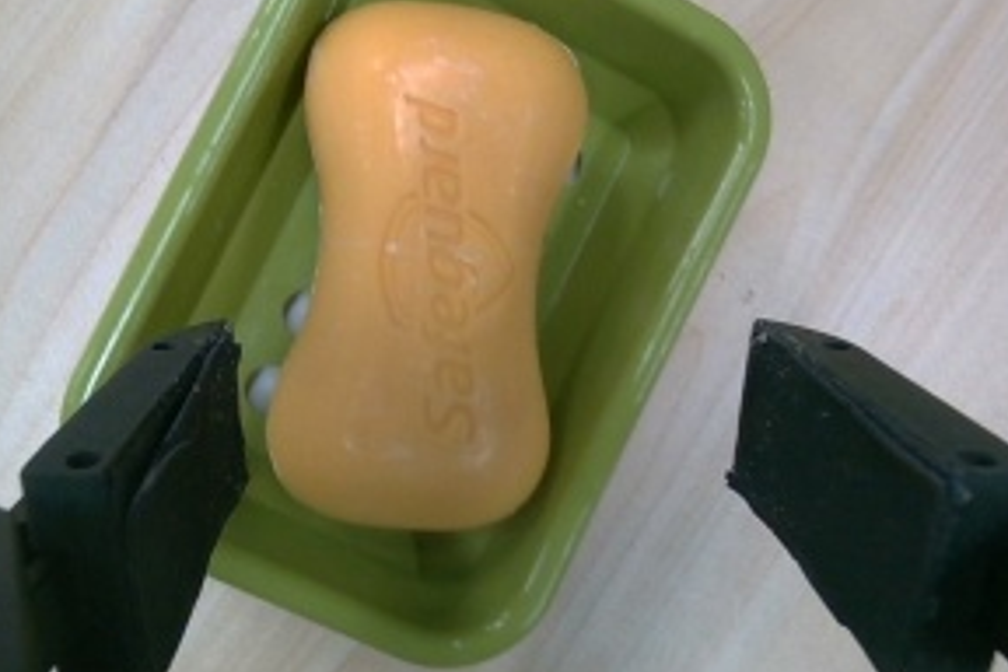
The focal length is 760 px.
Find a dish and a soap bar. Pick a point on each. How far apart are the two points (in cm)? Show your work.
Dish: at (698, 96), depth ≈ 14.5 cm
Soap bar: at (428, 260), depth ≈ 12.4 cm
Gap in the image plane ≈ 6.2 cm
Depth gap = 14.5 - 12.4 = 2.1 cm
Distance = √(gap in the image plane² + depth gap²) = √(6.2² + 2.1²) = 6.5 cm
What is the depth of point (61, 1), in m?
0.157
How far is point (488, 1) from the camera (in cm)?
15.2
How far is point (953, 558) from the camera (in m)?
0.066
